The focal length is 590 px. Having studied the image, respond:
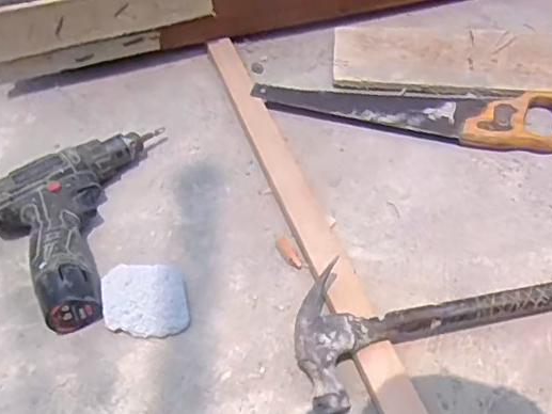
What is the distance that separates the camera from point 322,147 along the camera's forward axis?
0.715m

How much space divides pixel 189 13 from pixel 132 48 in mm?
90

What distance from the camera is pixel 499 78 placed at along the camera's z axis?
0.775 meters

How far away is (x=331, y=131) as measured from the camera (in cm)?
73.2

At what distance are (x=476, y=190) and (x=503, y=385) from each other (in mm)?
232

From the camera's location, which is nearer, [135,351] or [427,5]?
[135,351]

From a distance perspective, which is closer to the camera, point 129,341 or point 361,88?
point 129,341

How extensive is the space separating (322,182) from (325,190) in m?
0.012

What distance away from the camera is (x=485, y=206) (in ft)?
2.119

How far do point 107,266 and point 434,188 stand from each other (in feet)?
1.180

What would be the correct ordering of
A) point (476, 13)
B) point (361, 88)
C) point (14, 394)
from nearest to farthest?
point (14, 394), point (361, 88), point (476, 13)

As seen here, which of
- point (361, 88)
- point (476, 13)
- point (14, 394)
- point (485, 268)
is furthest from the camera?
point (476, 13)

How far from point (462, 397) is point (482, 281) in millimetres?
126

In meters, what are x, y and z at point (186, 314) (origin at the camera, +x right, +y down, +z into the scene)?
(-0.083, 0.099, 0.552)

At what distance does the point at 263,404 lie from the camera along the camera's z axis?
0.501 metres

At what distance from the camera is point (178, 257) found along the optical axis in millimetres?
609

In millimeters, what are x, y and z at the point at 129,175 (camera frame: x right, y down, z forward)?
(-166, -36, 682)

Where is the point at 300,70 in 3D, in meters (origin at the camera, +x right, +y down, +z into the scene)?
(0.034, -0.186, 0.811)

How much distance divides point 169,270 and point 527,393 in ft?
1.108

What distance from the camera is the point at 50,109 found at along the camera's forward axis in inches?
30.44

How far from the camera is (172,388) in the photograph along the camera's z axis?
0.511 meters

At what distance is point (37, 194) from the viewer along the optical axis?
60.7cm

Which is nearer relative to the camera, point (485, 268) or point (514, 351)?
point (514, 351)
